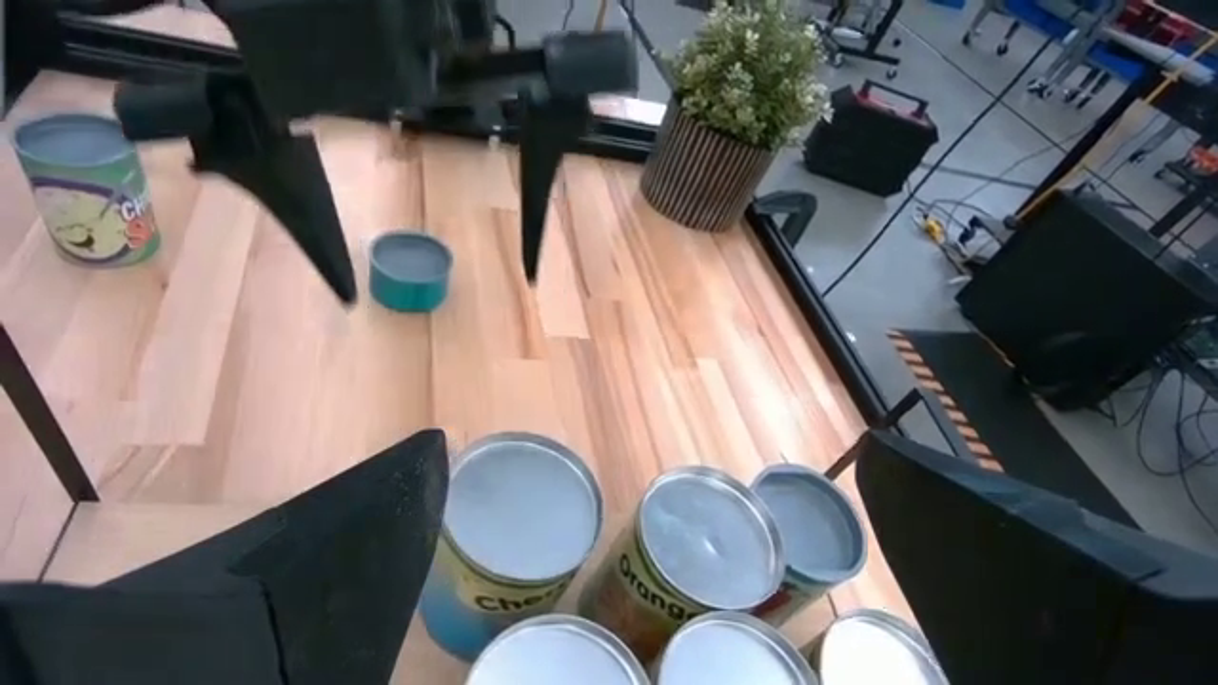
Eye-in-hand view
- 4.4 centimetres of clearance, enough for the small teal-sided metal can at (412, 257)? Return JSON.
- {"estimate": false}
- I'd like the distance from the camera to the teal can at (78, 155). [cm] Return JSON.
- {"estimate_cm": 39.2}
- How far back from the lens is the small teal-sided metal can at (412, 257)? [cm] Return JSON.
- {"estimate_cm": 50.3}
